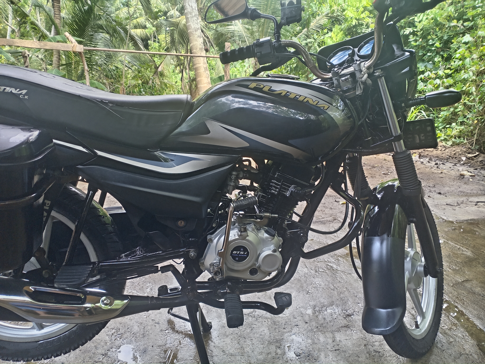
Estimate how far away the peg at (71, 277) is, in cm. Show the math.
Opposite edges: (54, 285), (91, 266)
Actual span: about 10.1 cm
Span in pixels = sqrt((91 - 54)^2 + (285 - 266)^2) = 42 px
Focal length: about 380 px
Depth = focal length * actual span / span in pixels = 380 * 10.1 / 42 = 91.4 cm
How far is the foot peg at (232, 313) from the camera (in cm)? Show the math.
Opposite edges: (231, 294), (236, 327)
Actual span: about 8.9 cm
Span in pixels = sqrt((236 - 231)^2 + (327 - 294)^2) = 33 px
Depth = focal length * actual span / span in pixels = 380 * 8.9 / 33 = 102.5 cm
